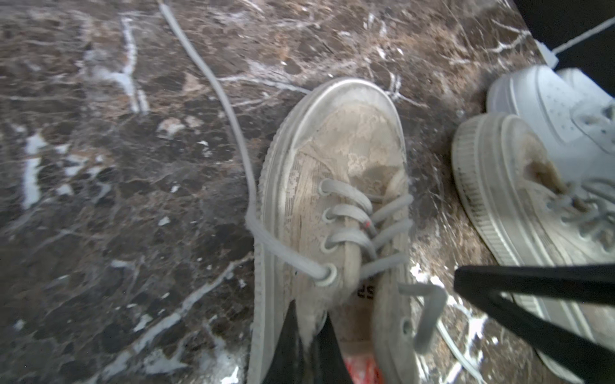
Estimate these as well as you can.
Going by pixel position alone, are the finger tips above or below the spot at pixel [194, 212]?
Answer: Below.
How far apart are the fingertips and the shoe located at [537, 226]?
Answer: 21.8 cm.
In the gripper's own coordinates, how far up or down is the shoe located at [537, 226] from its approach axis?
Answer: Down by 2.3 cm.
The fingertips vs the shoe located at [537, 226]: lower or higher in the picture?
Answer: Lower.
